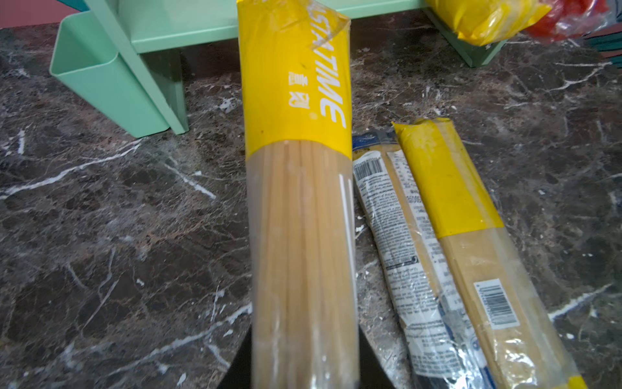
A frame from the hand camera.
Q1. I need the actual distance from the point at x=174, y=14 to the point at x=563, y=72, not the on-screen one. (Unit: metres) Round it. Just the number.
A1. 0.62

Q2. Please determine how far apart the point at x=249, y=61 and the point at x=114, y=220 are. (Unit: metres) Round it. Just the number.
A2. 0.25

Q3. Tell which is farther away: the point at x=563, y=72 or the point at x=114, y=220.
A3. point at x=563, y=72

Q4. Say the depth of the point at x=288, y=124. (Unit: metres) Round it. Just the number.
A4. 0.09

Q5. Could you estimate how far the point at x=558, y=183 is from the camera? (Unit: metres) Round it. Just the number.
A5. 0.30

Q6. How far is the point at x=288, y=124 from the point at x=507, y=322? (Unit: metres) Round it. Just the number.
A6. 0.27

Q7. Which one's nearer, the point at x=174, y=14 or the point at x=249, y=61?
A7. point at x=249, y=61

